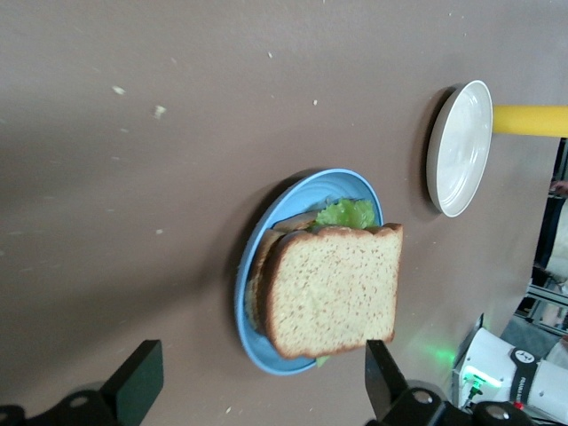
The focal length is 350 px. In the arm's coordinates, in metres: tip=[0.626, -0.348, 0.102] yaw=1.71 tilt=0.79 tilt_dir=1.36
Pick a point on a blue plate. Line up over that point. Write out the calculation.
Blue plate: at (322, 188)
Spot straight below the gripper: (165, 271)
Offset right in the image ~ 0.158 m
Offset up in the image ~ 0.030 m
Image right, in the arm's axes = (cos(yaw), sin(yaw)) = (cos(1.71), sin(1.71)) = (-0.139, 0.990)
Image up, in the arm's axes = (-sin(yaw), cos(yaw)) = (-0.990, -0.139)
Move = offset right * image right + offset up * image up = 0.158 * (-0.139, 0.990) + 0.030 * (-0.990, -0.139) = (-0.052, 0.152) m
Target = tip + move = (0.626, -0.348) + (-0.052, 0.152) = (0.574, -0.196) m
Length of the move = sqrt((-0.052)**2 + 0.152**2) = 0.161 m
Lined up before moving (within 0.02 m)? 0.161 >= 0.02, so no
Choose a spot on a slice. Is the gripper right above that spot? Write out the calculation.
Slice: at (330, 280)
Spot straight below the gripper: (165, 271)
Offset right in the image ~ 0.122 m
Offset up in the image ~ -0.037 m
Image right, in the arm's axes = (cos(yaw), sin(yaw)) = (cos(1.71), sin(1.71)) = (-0.139, 0.990)
Image up, in the arm's axes = (-sin(yaw), cos(yaw)) = (-0.990, -0.139)
Move = offset right * image right + offset up * image up = 0.122 * (-0.139, 0.990) + (-0.037) * (-0.990, -0.139) = (0.020, 0.126) m
Target = tip + move = (0.626, -0.348) + (0.020, 0.126) = (0.646, -0.222) m
Length of the move = sqrt(0.020**2 + 0.126**2) = 0.128 m
Lined up (within 0.02 m)? 0.128 >= 0.02, so no
